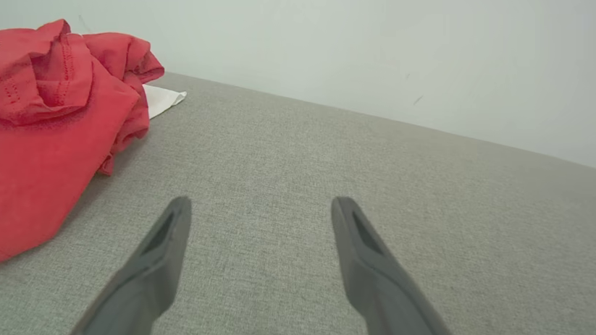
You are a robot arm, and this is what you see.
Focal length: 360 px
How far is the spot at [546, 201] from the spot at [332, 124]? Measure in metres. 0.236 metres.
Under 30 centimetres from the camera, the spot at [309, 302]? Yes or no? Yes.
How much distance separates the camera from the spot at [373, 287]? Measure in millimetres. 80 millimetres.
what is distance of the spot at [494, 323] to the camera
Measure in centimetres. 23.7 centimetres.
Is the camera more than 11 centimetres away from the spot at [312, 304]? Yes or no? Yes.
